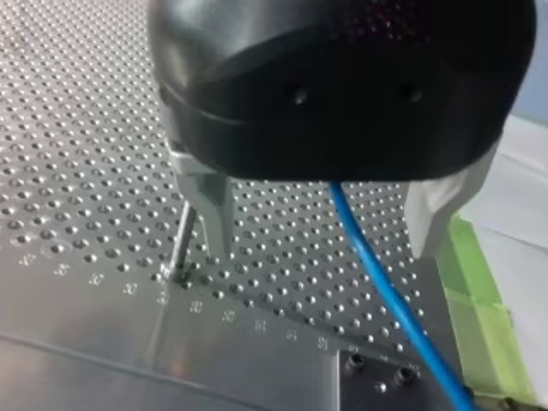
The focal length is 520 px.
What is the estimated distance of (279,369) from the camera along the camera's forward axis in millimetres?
289

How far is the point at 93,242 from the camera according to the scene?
1.079 feet

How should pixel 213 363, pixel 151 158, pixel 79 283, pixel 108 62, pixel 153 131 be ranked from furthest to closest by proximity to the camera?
pixel 108 62, pixel 153 131, pixel 151 158, pixel 79 283, pixel 213 363

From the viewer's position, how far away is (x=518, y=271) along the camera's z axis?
17.79 inches

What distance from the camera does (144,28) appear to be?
0.671m

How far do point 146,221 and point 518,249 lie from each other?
34.3 centimetres

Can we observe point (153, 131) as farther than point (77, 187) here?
Yes

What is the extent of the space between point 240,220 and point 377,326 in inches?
5.03

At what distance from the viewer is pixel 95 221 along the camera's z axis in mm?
345

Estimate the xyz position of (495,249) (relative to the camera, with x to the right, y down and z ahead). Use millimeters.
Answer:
(203, 40, 473)

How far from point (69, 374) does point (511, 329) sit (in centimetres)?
30.3

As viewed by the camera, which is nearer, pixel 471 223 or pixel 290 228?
pixel 290 228

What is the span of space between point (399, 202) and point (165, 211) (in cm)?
22.5

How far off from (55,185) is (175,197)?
3.28 inches

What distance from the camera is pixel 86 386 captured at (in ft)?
0.813

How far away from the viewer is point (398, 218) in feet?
1.520

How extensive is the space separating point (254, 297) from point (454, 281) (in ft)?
0.574

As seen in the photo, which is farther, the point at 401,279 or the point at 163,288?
the point at 401,279

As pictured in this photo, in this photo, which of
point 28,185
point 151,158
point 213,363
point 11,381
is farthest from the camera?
point 151,158

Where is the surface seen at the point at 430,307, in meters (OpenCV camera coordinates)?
(0.113, 0.074, 0.373)

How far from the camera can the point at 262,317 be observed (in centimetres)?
31.7

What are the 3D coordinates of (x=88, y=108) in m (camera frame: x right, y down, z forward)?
(-0.163, -0.085, 0.463)

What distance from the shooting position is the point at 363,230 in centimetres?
43.0
